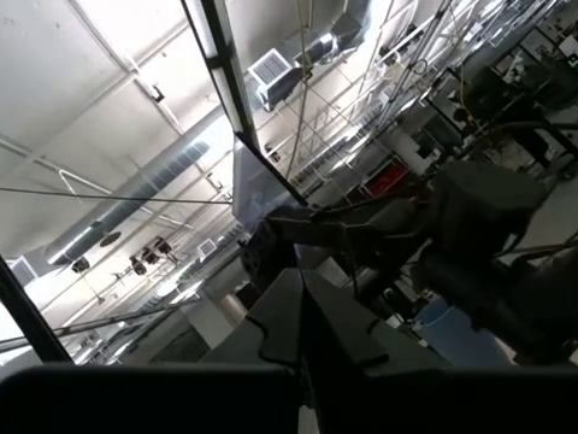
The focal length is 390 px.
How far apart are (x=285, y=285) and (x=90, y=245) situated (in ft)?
12.430

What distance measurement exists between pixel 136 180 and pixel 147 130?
1.500 feet

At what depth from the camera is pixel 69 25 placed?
7.414 feet

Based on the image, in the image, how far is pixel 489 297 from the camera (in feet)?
1.103

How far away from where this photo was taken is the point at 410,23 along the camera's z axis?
4937mm

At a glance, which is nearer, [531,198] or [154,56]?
[531,198]

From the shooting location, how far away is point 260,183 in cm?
118.3

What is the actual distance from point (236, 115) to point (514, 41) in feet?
12.861

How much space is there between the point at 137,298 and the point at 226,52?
12.298ft

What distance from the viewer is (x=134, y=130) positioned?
3.356 m

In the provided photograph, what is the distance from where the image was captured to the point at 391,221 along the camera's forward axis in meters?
0.397

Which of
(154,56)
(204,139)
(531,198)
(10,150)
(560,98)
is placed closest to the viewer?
(531,198)

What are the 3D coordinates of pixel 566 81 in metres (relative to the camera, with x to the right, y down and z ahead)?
(3.164, -1.549, 4.680)

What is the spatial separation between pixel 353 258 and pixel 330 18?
158.79 inches

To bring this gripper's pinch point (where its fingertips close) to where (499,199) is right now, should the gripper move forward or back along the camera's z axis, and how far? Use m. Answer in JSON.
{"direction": "forward", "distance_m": 0.198}

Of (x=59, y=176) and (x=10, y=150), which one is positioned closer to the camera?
(x=10, y=150)

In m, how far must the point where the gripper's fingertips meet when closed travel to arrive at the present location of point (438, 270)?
0.289

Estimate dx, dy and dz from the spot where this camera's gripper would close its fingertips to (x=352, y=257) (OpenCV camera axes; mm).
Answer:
(64, 24, 319)

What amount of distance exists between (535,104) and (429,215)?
495.2cm

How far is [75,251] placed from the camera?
3.369 metres

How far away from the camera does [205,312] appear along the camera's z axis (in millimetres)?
5213

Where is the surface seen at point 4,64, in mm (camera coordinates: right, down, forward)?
(-1645, -881, 2151)

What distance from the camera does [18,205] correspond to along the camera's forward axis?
3.017 metres

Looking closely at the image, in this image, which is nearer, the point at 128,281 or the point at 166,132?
the point at 166,132

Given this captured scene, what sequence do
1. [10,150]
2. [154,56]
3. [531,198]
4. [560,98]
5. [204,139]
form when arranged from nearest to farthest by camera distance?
[531,198] < [10,150] < [154,56] < [204,139] < [560,98]

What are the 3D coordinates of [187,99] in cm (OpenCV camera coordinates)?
(-93.7, -107.5, 354.7)

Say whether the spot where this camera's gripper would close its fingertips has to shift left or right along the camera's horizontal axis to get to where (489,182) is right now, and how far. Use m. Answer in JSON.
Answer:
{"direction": "right", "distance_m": 0.156}
